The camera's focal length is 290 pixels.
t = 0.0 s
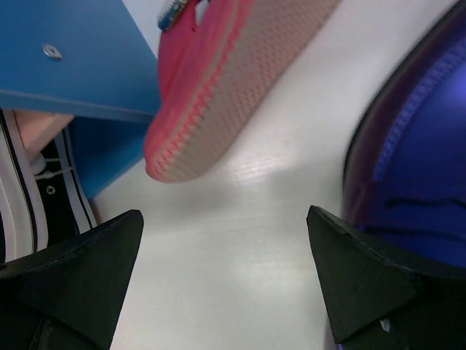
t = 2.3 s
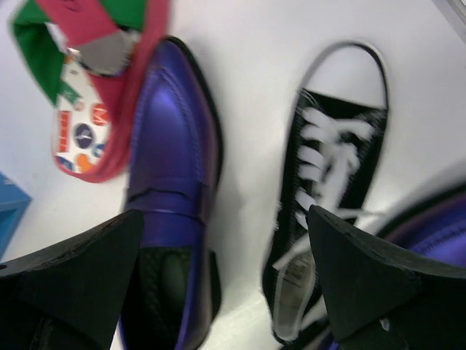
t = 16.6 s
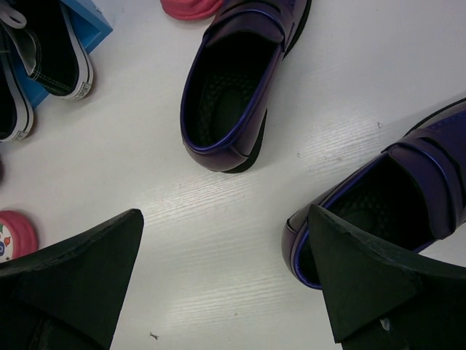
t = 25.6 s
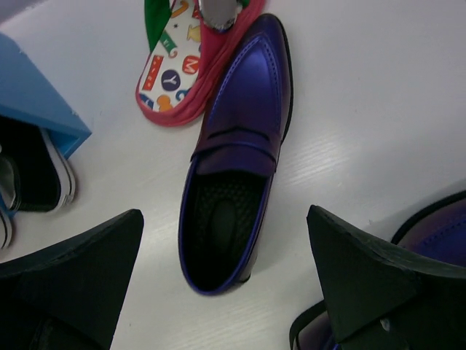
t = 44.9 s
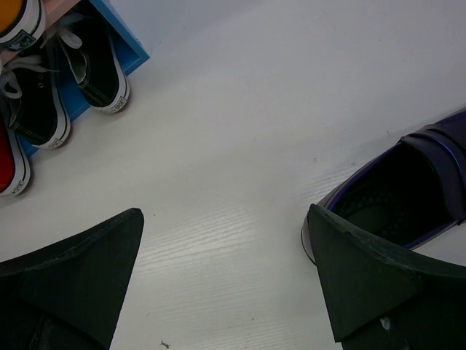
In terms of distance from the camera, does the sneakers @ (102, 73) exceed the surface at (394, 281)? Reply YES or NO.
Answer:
YES
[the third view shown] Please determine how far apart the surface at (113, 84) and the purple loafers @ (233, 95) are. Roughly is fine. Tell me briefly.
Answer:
It comes to 19cm.
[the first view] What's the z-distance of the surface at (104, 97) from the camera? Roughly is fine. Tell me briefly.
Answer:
Somewhere near 19cm.
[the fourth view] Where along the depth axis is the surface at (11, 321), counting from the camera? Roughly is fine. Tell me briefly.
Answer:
Estimated at 6cm.
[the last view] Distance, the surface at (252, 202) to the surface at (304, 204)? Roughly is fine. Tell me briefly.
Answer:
Roughly 6cm in a straight line.
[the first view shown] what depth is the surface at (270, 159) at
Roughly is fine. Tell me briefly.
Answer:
Around 27cm.
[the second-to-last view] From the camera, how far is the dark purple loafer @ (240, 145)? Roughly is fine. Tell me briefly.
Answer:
Estimated at 26cm.
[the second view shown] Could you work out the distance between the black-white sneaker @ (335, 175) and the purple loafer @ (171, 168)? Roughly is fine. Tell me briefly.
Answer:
Just about 13cm.
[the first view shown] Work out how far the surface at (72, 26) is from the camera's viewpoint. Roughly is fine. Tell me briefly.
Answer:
It's about 20cm away.
